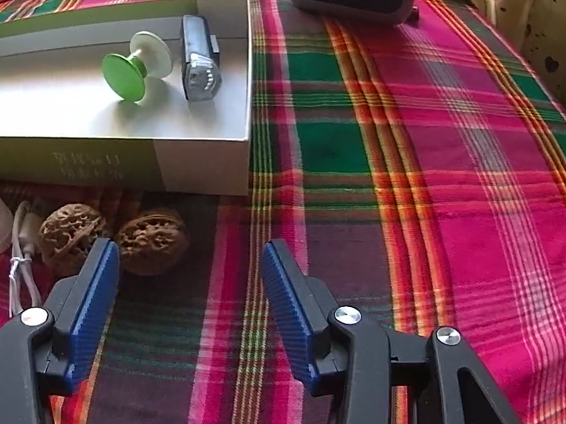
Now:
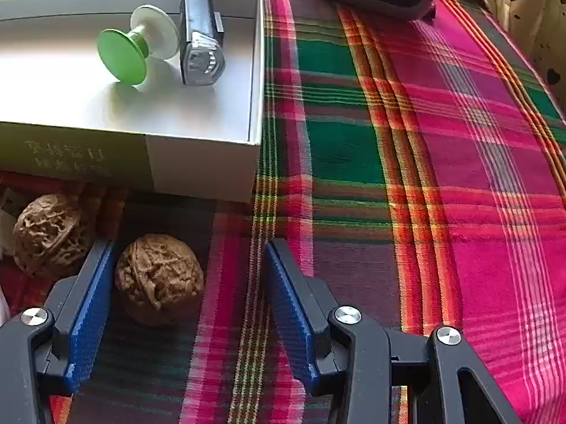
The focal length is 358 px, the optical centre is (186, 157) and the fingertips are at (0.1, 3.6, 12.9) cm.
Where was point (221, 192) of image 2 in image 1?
[222, 188]
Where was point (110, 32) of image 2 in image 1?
[113, 57]
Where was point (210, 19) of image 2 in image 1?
[206, 42]
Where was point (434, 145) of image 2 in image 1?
[418, 134]
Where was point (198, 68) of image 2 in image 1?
[198, 85]
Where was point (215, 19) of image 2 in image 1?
[211, 41]
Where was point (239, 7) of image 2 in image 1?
[232, 29]
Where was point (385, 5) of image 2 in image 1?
[368, 13]
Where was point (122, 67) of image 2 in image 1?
[124, 87]
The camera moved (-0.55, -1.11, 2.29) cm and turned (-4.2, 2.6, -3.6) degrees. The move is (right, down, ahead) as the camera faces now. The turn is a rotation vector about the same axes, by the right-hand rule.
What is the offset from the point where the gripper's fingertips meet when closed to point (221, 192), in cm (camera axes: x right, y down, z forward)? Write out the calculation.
Match in image 1: (222, 188)
Lens distortion: small
Without the rotation = (222, 188) rotated by (4.2, -2.6, 3.6) degrees = (204, 163)
Disparity in y = 163 - 192 = -29 px
Pixels from centre = 163 - 157 = 6 px
Depth = (focal length * move down - pixels from centre * move ahead) / disparity = (358 * (-1.11) - 6 * 2.29) / (-29) = (-397.38 - 13.74) / (-29) = -411.12 / (-29) = 14.2 cm
Right of the camera = (x - centre x) * depth / focal length = (221 - 186) * 14.2 / 358 = 1.4 cm
Down from the camera = (y - centre y) * depth / focal length = (192 - 157) * 14.2 / 358 = 1.4 cm
Offset = (right, down, depth) - fingertips = (1.4, 1.4, 14.2) - (0.1, 3.6, 12.9) = (1.3, -2.2, 1.3) cm
Between the fingers? no
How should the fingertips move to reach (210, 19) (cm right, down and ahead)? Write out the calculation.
Match in image 1: (206, 42)
Lens distortion: small
Without the rotation = (206, 42) rotated by (4.2, -2.6, 3.6) degrees = (198, 14)
Disparity in x = 198 - 210 = -12 px
Pixels from centre = 198 - 186 = 12 px
Depth = (focal length * move right - pixels from centre * move ahead) / disparity = (358 * (-0.55) - 12 * 2.29) / (-12) = (-196.9 - 27.48) / (-12) = -224.38 / (-12) = 18.7 cm
Right of the camera ~ 1.3 cm
Down from the camera ~ -7.6 cm
Offset = (right, down, depth) - fingertips = (1.3, -7.6, 18.7) - (0.1, 3.6, 12.9) = (1.2, -11.2, 5.8) cm
Between the fingers? no
